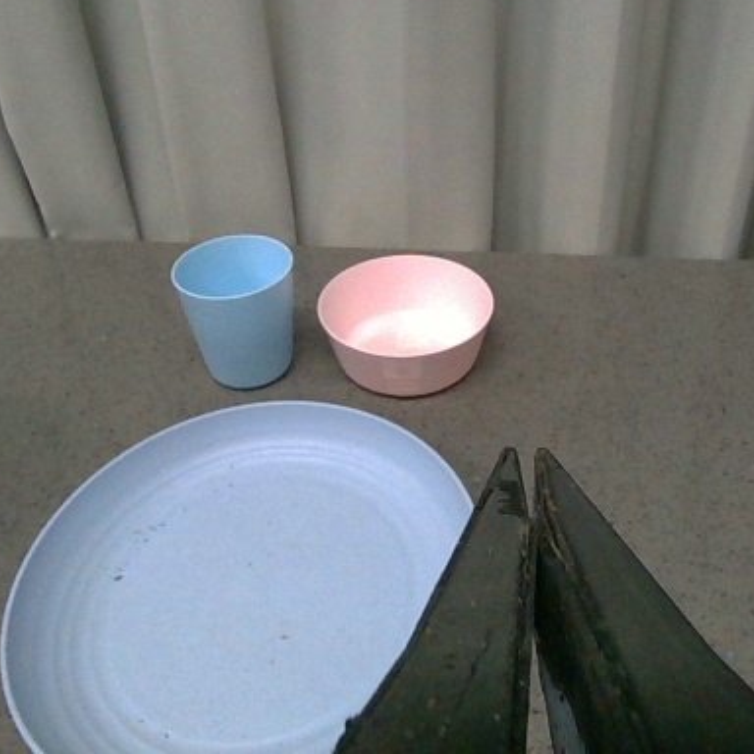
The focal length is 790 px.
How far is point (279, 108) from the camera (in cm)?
63.3
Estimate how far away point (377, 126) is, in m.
0.620
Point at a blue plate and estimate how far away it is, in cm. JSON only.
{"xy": [224, 595], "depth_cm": 38.8}
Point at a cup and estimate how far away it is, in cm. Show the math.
Location: (246, 350)
Endpoints: (231, 236), (231, 387)
Apparent span = 387 − 236 = 151 px
Actual span ≈ 10.3 cm
Distance from the camera = focal length × actual span ÷ apparent span = 790 × 10.3 ÷ 151 = 53.9 cm
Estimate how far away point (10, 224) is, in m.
0.701
